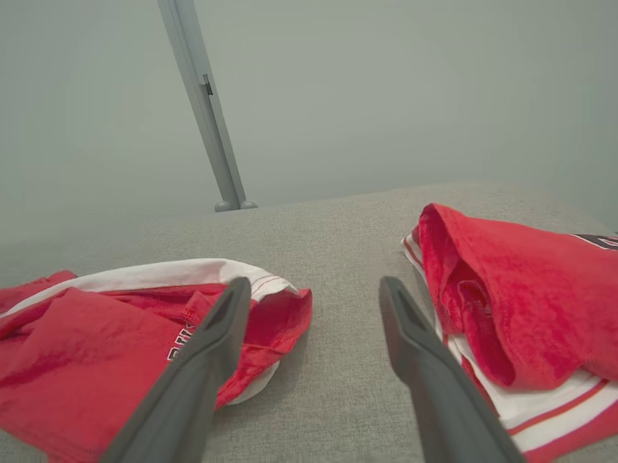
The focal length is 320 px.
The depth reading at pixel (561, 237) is 0.249 m.
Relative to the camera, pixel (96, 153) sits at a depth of 0.701 m.
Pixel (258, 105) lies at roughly 0.643 m from the camera.
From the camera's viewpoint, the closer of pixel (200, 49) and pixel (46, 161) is pixel (200, 49).
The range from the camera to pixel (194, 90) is 0.642 m.
